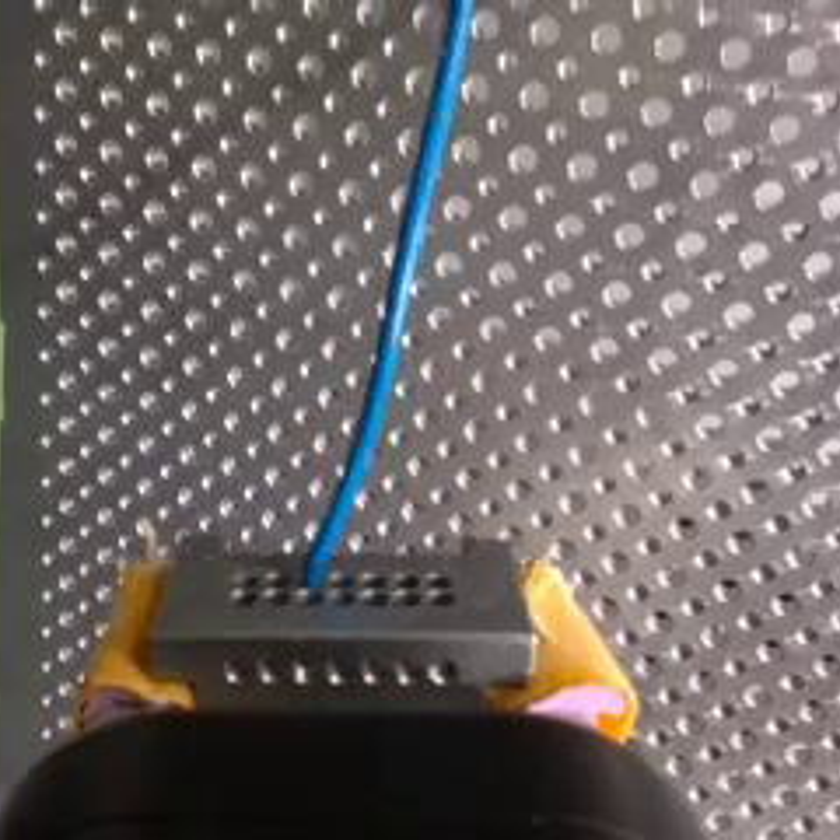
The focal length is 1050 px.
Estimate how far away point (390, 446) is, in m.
0.416
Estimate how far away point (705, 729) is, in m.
0.412
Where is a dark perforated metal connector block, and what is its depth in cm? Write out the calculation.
Position in the image: (407, 638)
Endpoints: (155, 626), (530, 626)
Apparent size = 530 - 155 = 375 px
True size ~ 4.1 cm
Distance from the camera = focal length * true size / apparent size = 1050 * 4.1 / 375 = 11.5 cm
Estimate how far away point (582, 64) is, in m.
0.345
